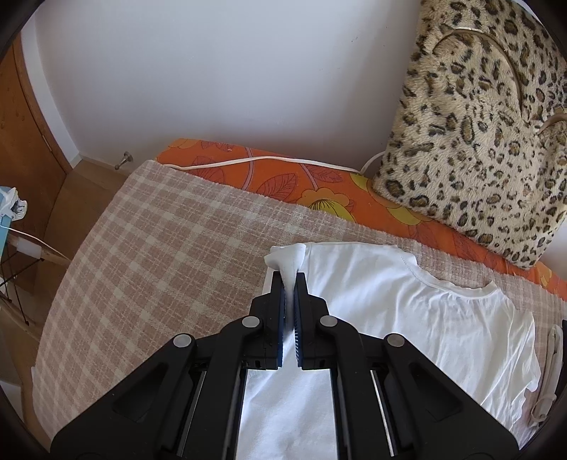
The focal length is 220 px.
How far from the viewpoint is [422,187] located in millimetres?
225

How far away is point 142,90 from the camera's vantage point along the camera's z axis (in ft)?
1.183

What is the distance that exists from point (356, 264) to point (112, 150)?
932 mm

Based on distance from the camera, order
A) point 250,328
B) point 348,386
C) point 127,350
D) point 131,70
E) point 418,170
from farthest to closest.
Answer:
point 131,70 > point 418,170 > point 127,350 > point 250,328 > point 348,386

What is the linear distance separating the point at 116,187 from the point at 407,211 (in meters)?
1.001

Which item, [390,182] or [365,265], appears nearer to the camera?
[365,265]

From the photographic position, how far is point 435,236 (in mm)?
232

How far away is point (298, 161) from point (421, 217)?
18.4 centimetres

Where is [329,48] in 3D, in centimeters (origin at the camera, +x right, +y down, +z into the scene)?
(5.8, -22.7, 21.3)

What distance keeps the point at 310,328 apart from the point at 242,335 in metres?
0.026

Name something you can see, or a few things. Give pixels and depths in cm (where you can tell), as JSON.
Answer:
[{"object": "plaid blanket", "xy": [159, 241], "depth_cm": 22.0}, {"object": "orange flowered sheet", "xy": [283, 180], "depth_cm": 27.8}, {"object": "t-shirt", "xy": [407, 311], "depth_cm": 17.9}, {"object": "leopard-print cushion", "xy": [478, 141]}]

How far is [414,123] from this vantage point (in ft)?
0.643

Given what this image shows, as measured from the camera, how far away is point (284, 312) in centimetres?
9.2

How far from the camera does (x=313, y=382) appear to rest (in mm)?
145

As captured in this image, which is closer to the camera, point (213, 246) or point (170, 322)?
point (170, 322)

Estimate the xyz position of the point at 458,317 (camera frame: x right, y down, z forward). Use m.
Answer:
(0.193, 0.106, 0.169)

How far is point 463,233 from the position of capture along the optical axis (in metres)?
0.225

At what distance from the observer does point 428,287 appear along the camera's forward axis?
19.2 cm
